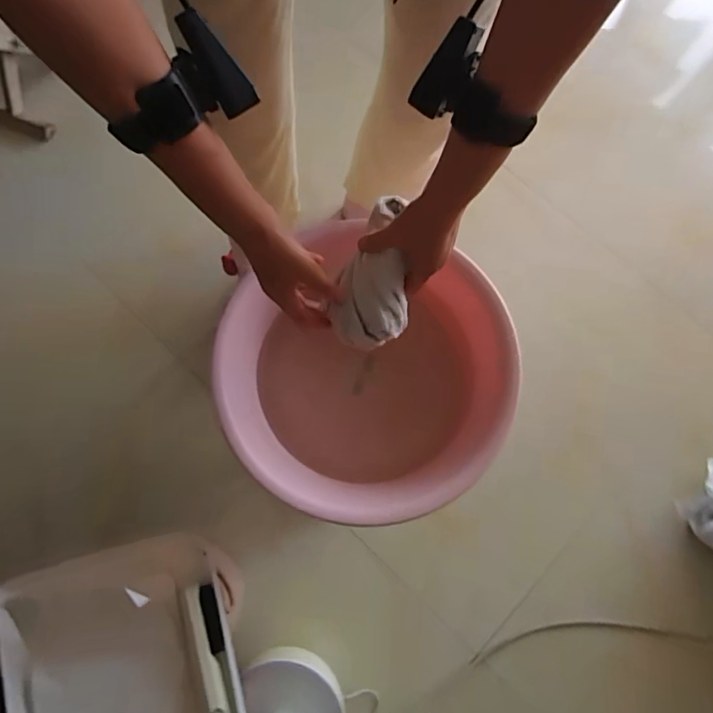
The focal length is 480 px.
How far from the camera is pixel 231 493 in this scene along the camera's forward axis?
0.975m

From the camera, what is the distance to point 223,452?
0.997 meters

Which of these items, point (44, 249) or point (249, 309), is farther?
point (44, 249)

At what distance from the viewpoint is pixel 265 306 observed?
678 millimetres

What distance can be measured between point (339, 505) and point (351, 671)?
486mm

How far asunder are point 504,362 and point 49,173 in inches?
52.74

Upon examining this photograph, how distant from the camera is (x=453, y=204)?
1.345 ft

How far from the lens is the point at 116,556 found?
2.076ft

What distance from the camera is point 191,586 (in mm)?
626

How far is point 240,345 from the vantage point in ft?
2.054

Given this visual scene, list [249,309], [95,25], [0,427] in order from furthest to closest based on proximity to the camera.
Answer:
[0,427], [249,309], [95,25]

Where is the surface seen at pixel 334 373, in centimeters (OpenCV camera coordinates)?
(-3.4, 2.5, 72.2)

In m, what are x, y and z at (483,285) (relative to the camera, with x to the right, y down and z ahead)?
(0.164, -0.092, 0.619)

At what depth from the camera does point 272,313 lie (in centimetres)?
69.8

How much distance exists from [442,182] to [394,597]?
798 mm

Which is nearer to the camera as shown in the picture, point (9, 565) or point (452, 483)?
point (452, 483)

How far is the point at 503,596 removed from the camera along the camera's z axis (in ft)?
3.038

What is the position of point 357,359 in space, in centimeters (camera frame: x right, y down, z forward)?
(0.1, 0.4, 72.6)

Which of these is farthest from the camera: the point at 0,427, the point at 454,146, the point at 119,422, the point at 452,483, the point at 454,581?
the point at 0,427

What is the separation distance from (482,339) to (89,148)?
1.145m

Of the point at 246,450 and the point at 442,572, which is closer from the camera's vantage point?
the point at 246,450

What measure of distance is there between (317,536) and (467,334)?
0.536 m

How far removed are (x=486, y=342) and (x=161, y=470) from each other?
666mm
